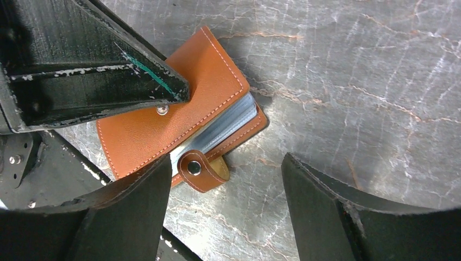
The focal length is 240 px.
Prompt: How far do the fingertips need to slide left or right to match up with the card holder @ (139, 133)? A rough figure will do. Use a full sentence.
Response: Centering the tool tip on the card holder @ (139, 133) calls for a sideways translation of 2 in left.

